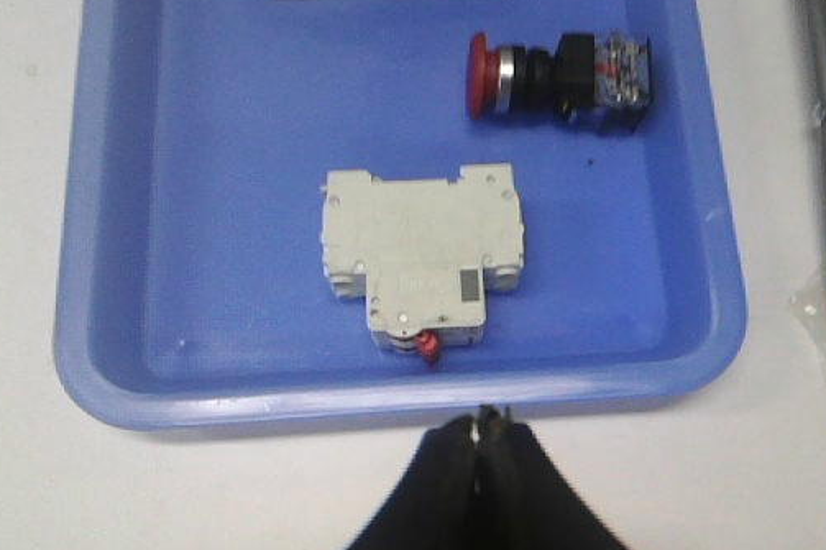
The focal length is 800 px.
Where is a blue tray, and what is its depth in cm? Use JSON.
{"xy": [224, 96], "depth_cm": 36.2}
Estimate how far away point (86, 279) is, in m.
0.31
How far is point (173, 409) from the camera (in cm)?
29.6
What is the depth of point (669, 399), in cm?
33.3
